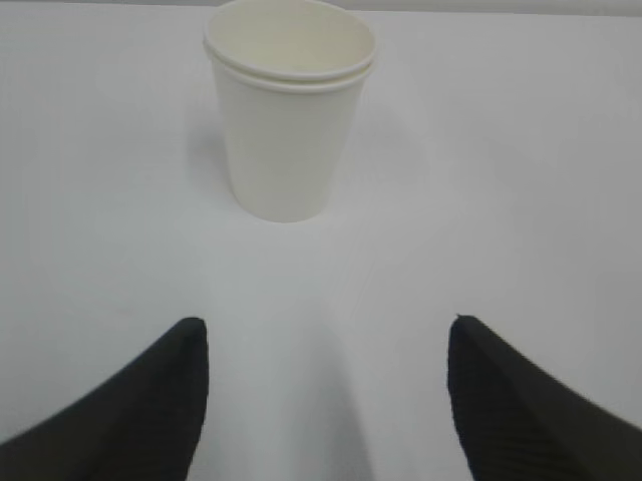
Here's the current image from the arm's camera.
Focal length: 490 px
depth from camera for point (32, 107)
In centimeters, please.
29.0 cm

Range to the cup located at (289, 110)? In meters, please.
0.196 m

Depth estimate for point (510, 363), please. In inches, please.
3.7 in

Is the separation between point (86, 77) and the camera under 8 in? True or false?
False

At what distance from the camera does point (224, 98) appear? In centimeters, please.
20.8 cm

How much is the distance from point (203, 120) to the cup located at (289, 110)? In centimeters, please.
12.3 cm

